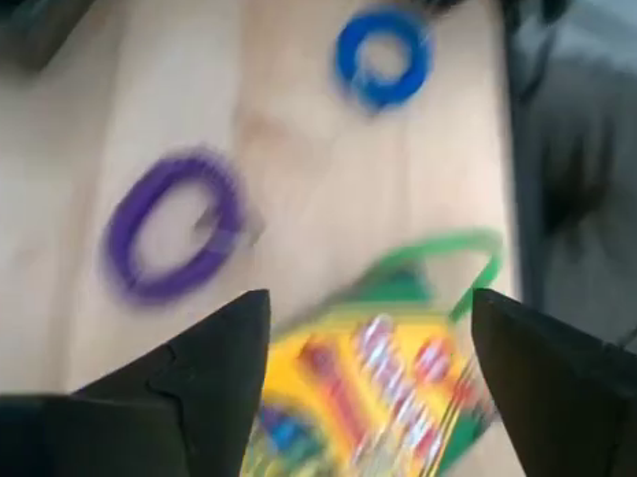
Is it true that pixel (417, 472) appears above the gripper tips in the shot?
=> No.
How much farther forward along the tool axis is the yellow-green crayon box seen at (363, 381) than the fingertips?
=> 3.3 centimetres.
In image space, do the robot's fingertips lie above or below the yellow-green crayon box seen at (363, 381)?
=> Above.
